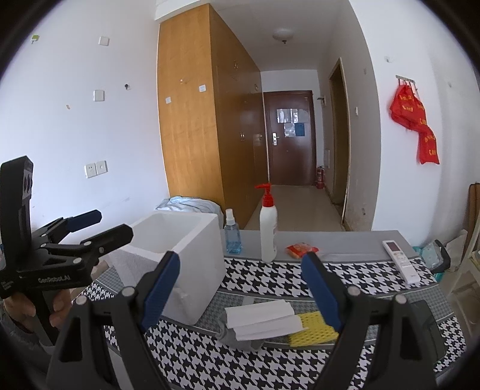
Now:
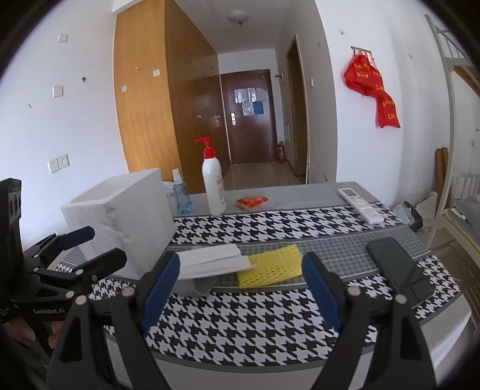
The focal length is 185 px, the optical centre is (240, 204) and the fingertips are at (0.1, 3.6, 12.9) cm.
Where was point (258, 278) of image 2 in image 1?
[308, 339]
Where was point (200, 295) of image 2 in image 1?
[253, 350]
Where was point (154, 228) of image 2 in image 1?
[209, 278]
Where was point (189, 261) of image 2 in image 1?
[245, 320]
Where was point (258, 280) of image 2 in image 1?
[308, 340]
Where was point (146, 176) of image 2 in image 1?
[206, 226]
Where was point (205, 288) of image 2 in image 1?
[258, 344]
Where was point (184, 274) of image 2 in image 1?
[241, 335]
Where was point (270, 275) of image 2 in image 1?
[318, 336]
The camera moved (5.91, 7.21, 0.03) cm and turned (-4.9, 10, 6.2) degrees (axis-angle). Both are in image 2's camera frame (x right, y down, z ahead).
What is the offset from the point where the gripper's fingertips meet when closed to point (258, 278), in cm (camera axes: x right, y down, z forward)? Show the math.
In image 1: (308, 339)
Lens distortion: too large to triangulate
Estimated depth ≈ 24.3 cm
Right of the camera ≈ 2.6 cm
Down from the camera ≈ 10.5 cm
From the fingertips = (right, down, depth) - fingertips = (2.6, 10.5, 24.3) - (0.1, 3.6, 12.9) = (2.5, 6.9, 11.4) cm
Between the fingers? no
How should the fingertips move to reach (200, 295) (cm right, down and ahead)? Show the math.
In image 1: (253, 350)
Lens distortion: too large to triangulate
Estimated depth ≈ 22.9 cm
Right of the camera ≈ -5.4 cm
Down from the camera ≈ 12.6 cm
From the fingertips = (right, down, depth) - fingertips = (-5.4, 12.6, 22.9) - (0.1, 3.6, 12.9) = (-5.5, 9.0, 10.0) cm
Between the fingers? no
